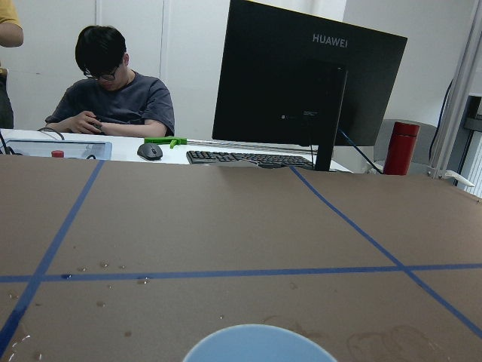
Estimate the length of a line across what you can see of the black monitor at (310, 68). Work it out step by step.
True size: about 31.3 cm
Edges: (297, 144), (319, 17)
Size in the image = sqrt((319 - 297)^2 + (144 - 17)^2) = 129 px
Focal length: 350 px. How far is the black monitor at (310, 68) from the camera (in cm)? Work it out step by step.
Depth = focal length * true size / size in the image = 350 * 31.3 / 129 = 84.9 cm
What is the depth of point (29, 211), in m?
0.453
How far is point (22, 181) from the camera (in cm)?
54.5
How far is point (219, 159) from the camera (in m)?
1.133
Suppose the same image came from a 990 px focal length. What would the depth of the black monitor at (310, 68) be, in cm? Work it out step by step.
Depth = focal length * true size / size in the image = 990 * 31.3 / 129 = 240.2 cm
